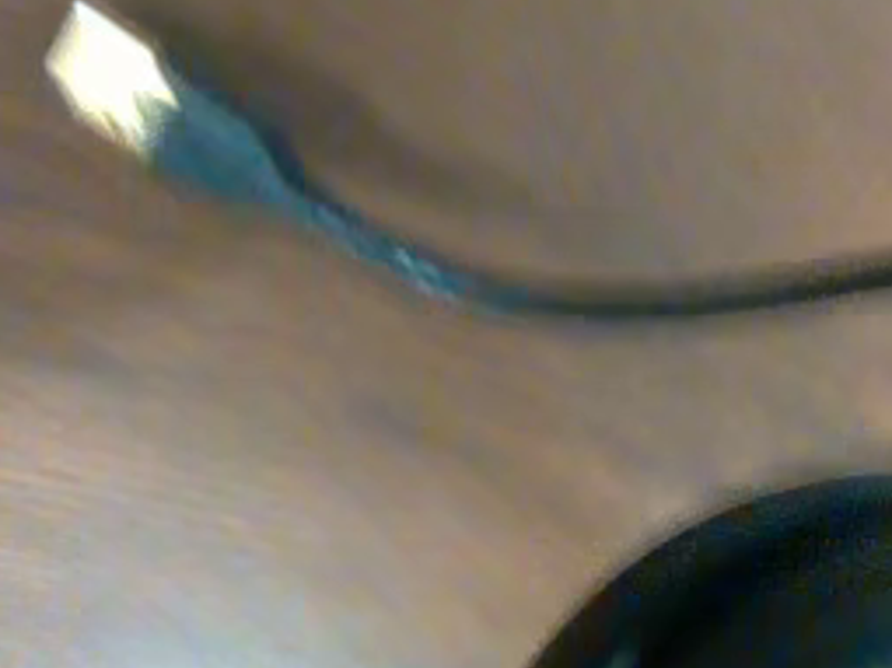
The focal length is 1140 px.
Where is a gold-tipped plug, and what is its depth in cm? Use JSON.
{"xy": [103, 64], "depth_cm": 16.3}
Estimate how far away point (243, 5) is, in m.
0.17
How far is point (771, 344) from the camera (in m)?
0.24
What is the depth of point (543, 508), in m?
0.22
